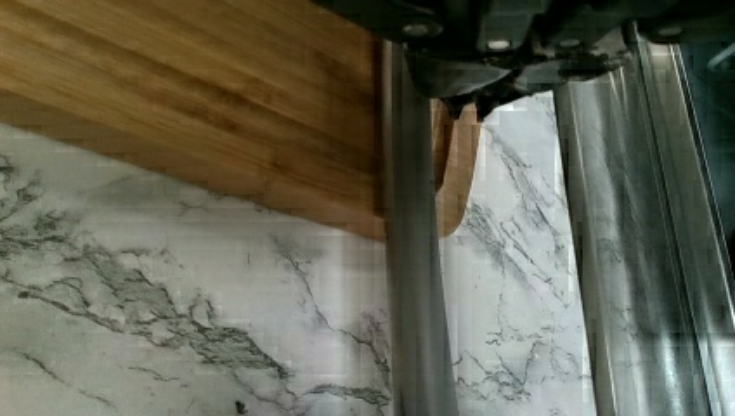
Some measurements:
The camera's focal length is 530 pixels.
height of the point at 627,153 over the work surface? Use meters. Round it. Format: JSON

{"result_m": 0.02}

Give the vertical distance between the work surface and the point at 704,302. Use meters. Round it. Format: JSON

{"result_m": 0.04}

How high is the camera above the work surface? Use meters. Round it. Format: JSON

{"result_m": 0.16}

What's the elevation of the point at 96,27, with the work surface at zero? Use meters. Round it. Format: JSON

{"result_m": 0.02}

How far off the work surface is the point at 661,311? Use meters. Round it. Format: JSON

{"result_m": 0.02}

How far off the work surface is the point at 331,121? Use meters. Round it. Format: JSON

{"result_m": 0.02}

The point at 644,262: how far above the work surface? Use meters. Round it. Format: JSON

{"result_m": 0.02}

